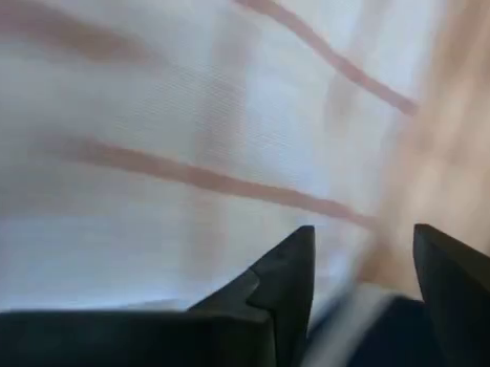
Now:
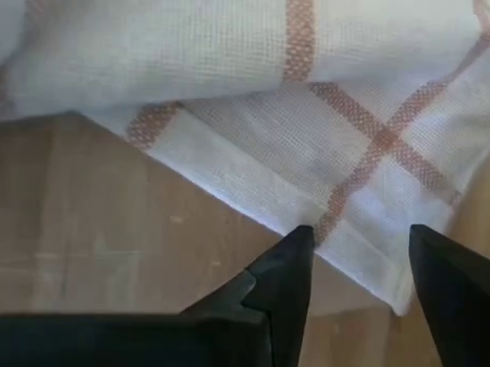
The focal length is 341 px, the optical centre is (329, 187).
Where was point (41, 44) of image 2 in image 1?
out of view
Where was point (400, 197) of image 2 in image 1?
hidden
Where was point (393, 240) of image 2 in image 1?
hidden
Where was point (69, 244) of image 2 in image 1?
out of view
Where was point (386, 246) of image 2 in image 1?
hidden
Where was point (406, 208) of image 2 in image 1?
hidden
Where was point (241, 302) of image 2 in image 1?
on the gripper
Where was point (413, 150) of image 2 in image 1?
hidden
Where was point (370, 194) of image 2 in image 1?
hidden
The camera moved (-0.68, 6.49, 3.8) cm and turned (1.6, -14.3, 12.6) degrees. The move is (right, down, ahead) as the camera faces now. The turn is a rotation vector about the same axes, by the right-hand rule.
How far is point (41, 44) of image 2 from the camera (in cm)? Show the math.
Match in image 1: out of view, so can't triangulate
Depth by eye ≈ 7.4 cm
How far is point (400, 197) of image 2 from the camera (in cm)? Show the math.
Match in image 1: hidden, so can't triangulate
Depth by eye ≈ 12.9 cm
